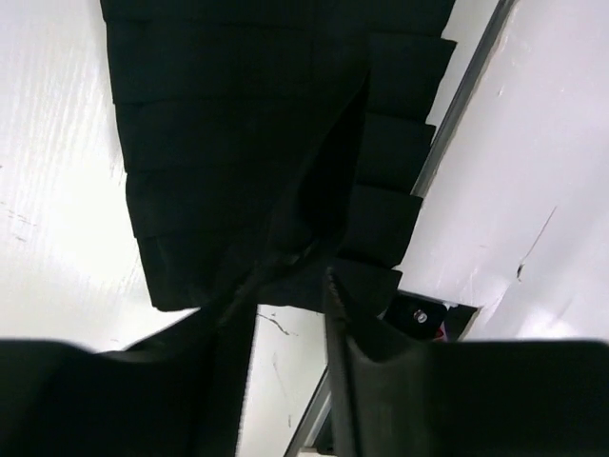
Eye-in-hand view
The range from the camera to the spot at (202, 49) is 24 centimeters.
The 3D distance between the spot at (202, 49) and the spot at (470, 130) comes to 22 centimeters.
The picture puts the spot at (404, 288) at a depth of 36 centimeters.
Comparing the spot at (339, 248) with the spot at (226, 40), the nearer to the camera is the spot at (226, 40).
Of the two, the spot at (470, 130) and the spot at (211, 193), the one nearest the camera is the spot at (211, 193).
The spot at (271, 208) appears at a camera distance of 28 centimeters.
